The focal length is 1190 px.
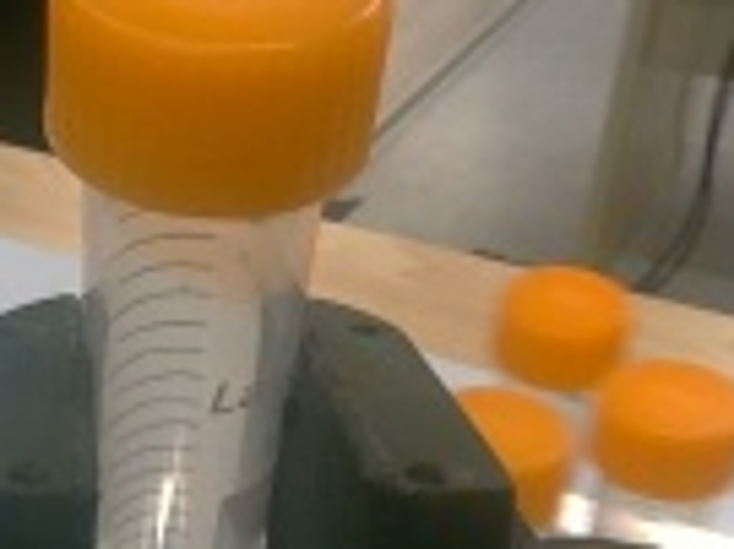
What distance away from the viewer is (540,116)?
2288 millimetres

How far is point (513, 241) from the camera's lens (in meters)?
1.90

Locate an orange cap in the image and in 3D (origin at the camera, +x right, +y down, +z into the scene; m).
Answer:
(220, 67), at (-0.008, -0.011, 0.065)

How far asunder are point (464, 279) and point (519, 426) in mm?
321

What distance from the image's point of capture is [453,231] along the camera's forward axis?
75.11 inches

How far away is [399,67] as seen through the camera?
2463mm

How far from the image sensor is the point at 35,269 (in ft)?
1.44

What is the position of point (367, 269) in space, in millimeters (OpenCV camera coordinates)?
(-2, -2, 489)

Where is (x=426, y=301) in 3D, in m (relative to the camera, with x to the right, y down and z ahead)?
(0.021, 0.011, 0.469)

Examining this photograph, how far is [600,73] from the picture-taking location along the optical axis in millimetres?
2474

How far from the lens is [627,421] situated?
0.17 m

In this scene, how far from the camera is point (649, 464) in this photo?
173mm
